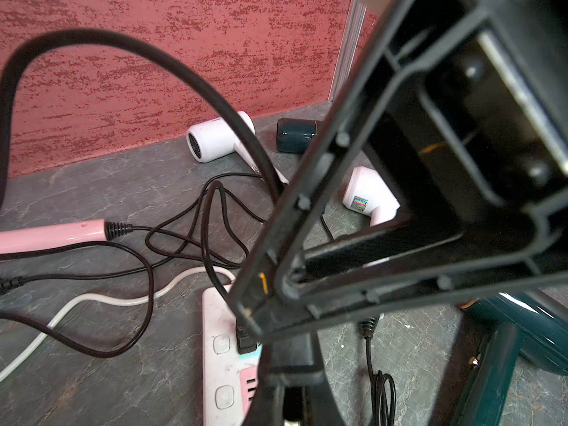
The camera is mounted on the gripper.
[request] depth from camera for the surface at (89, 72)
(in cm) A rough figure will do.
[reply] 39 cm.
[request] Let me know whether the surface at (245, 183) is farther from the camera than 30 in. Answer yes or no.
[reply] No.
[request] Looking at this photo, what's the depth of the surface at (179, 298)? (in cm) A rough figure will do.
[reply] 30 cm.
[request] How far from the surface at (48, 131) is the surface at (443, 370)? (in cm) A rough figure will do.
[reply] 66 cm.
